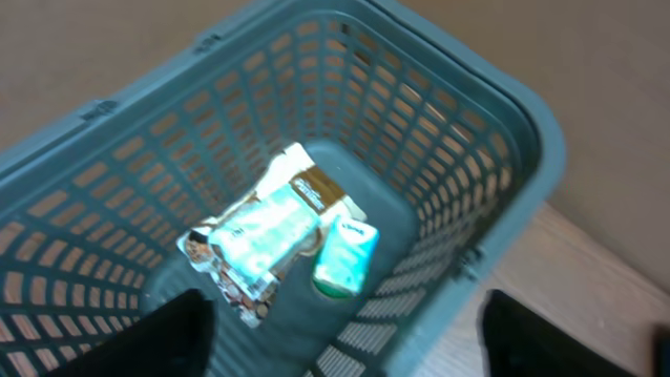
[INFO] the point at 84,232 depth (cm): 31.7
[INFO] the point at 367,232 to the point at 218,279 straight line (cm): 19.9
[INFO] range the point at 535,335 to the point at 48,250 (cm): 36.6
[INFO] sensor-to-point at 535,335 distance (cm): 6.9
